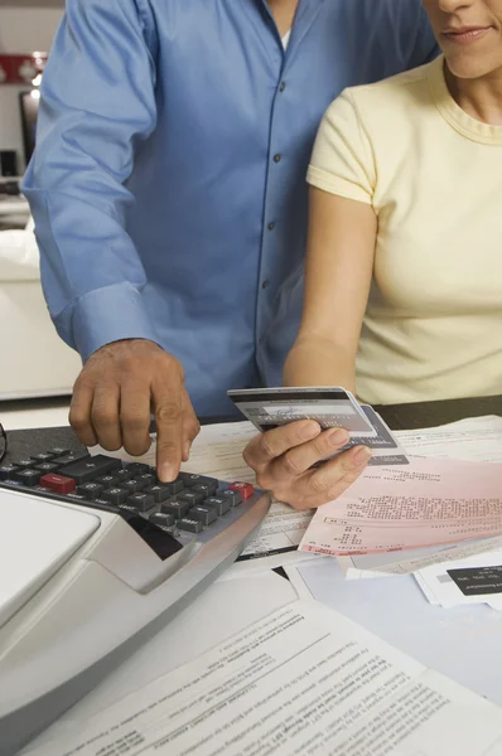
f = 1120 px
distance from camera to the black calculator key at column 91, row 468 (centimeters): 75.1
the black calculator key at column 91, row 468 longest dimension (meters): 0.038
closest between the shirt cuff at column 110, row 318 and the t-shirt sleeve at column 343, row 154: shirt cuff
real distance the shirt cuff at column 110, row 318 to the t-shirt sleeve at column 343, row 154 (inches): 12.3
